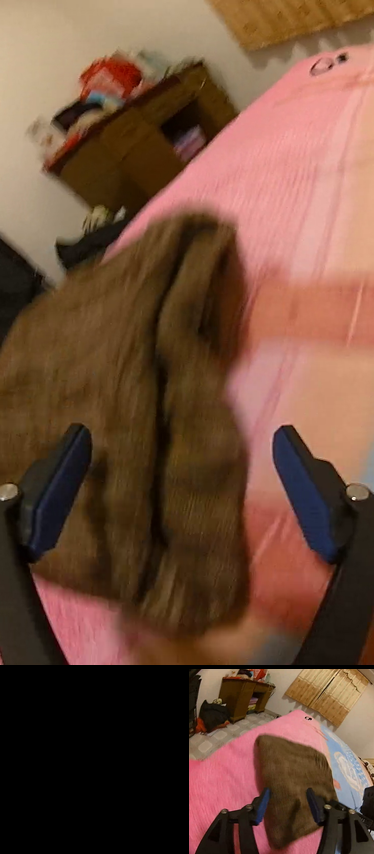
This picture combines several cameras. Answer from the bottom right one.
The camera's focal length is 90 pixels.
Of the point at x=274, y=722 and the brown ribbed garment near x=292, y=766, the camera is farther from the point at x=274, y=722.
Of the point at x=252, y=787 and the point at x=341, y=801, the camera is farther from the point at x=341, y=801.
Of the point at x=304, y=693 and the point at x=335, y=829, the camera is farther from the point at x=304, y=693.
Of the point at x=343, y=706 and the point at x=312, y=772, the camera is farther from the point at x=343, y=706.
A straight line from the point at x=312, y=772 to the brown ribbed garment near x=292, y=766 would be 0.055m long.
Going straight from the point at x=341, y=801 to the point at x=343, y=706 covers 2.151m.
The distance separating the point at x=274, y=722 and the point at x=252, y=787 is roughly 0.324m.
